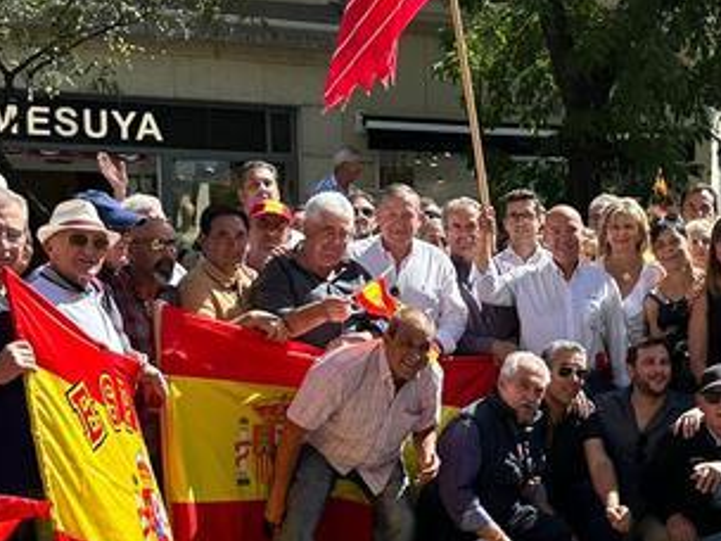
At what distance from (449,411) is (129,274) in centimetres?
173

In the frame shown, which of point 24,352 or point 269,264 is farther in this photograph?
point 269,264

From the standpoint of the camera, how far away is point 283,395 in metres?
7.13

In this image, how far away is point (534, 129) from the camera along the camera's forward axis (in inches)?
621

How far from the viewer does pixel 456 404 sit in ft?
25.4

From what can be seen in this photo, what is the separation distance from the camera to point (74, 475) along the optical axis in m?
5.33

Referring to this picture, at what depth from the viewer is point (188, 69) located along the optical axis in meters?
19.1

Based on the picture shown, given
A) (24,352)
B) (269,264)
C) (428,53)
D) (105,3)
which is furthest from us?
(428,53)

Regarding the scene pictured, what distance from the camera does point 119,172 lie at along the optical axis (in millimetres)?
9112

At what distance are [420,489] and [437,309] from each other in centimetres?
122

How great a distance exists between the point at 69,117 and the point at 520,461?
1210cm

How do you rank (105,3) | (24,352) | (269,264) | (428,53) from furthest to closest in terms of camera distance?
(428,53), (105,3), (269,264), (24,352)

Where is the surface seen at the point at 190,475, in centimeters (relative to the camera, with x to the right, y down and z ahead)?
(-74, 91, 682)

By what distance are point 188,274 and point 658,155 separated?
789 centimetres

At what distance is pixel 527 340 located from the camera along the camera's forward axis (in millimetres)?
7978

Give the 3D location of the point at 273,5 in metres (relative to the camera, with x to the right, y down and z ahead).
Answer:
(-1.04, -3.25, 19.44)

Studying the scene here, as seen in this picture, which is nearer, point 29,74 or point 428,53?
point 29,74

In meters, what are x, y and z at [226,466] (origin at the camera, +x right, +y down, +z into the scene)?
(-0.60, 0.89, 6.97)

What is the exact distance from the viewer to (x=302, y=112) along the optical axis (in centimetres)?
1995

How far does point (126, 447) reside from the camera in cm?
579

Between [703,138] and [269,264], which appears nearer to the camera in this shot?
[269,264]

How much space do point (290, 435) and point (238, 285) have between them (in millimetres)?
914

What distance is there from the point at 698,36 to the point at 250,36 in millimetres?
6714
